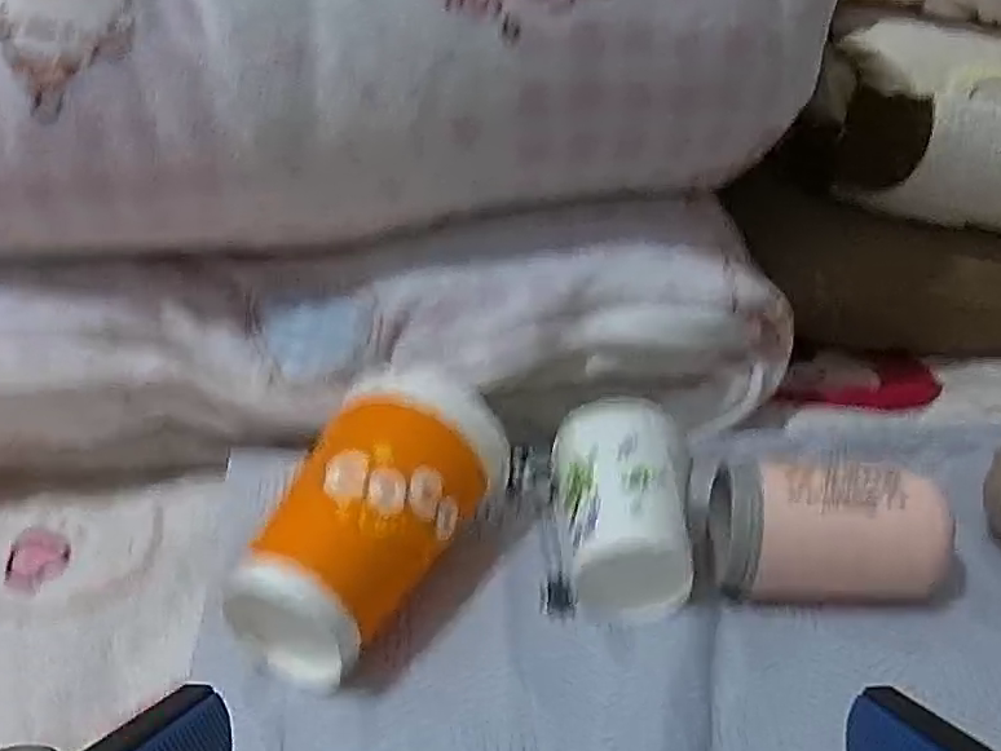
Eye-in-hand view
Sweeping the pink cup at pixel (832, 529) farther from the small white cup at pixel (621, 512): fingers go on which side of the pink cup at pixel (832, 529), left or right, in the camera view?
left
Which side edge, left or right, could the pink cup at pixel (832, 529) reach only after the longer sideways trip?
left
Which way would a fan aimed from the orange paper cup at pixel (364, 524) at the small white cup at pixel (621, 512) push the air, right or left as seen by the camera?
right
